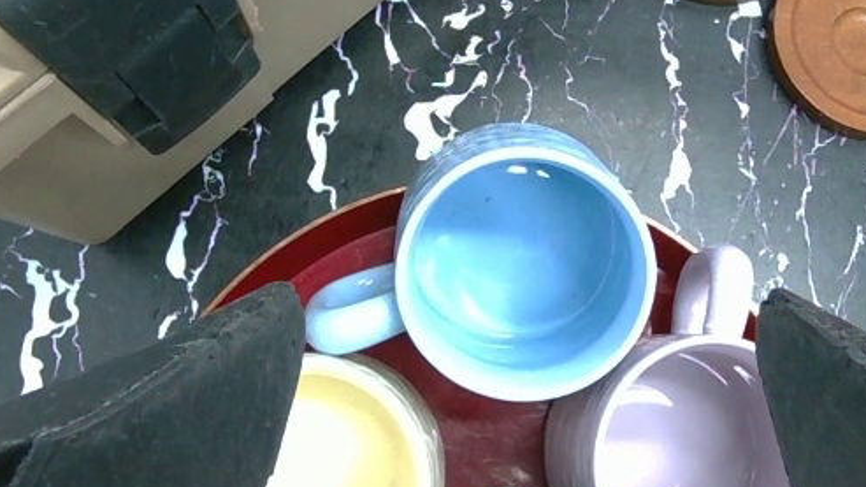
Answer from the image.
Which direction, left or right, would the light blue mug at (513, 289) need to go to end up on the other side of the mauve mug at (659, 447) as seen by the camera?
right

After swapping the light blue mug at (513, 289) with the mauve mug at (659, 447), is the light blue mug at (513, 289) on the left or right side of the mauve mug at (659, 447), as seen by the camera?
right

